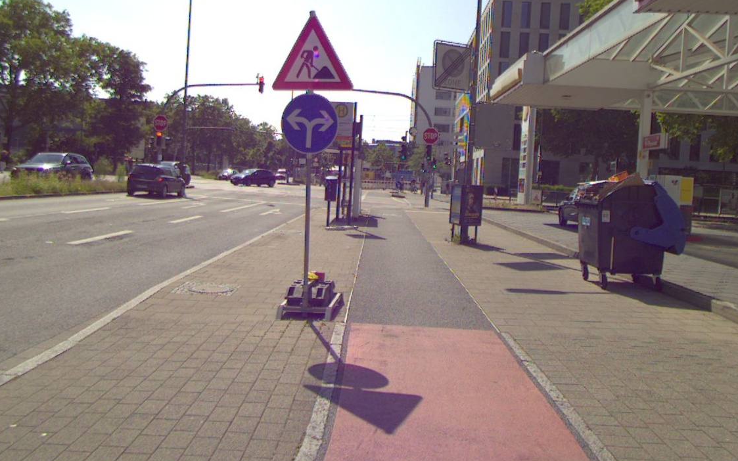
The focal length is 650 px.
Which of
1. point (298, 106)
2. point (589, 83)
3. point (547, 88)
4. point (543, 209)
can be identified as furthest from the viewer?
point (543, 209)

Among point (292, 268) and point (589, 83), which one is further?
point (589, 83)

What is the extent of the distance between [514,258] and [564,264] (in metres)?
0.95

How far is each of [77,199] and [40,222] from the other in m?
7.00

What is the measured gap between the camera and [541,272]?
10034 millimetres

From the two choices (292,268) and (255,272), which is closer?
(255,272)

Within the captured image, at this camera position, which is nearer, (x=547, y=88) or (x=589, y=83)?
(x=589, y=83)

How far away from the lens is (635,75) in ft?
77.5

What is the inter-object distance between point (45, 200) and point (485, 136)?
13044 millimetres

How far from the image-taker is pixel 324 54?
21.0 ft

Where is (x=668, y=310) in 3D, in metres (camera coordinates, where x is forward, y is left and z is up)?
(7.39, -3.29, -0.84)

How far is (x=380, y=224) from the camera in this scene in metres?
17.5

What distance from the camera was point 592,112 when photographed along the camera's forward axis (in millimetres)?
69442

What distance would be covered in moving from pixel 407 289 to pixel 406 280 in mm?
597

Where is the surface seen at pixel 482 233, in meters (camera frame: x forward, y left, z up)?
(16.30, -2.79, -0.05)

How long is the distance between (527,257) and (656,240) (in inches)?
113

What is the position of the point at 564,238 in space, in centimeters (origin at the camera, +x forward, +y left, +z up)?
(1581, -466, -15)

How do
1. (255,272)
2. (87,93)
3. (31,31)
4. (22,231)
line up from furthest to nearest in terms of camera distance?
(87,93), (31,31), (22,231), (255,272)

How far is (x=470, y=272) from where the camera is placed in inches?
379

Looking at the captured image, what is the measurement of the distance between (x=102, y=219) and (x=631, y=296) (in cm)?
1216

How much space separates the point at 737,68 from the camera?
27635 millimetres

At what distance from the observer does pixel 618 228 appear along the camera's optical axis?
9.25 meters

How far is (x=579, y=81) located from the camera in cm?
2403
